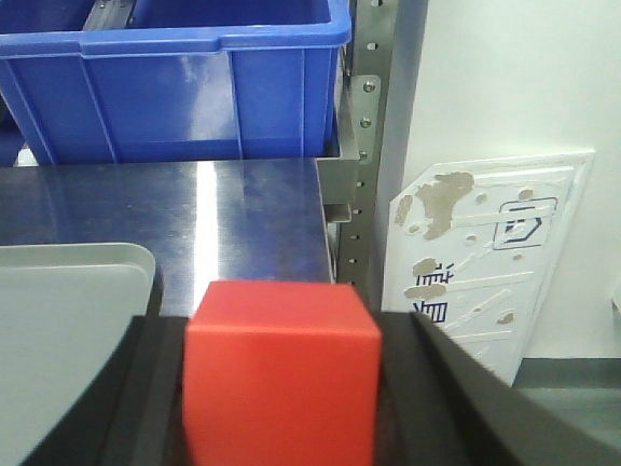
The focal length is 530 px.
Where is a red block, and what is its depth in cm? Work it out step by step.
Pixel: (281, 355)
Endpoints: (184, 381), (377, 381)
Size in pixels = 377 - 184 = 193 px
True size ≈ 3.2 cm
Distance = focal length * true size / size in pixels = 530 * 3.2 / 193 = 8.8 cm
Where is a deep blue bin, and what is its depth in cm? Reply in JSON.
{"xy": [222, 69], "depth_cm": 49.4}
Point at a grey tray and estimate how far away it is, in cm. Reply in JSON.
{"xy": [30, 319], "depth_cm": 39.4}
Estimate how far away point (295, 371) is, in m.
0.088
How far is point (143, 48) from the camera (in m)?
0.466
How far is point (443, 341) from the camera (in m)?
0.095
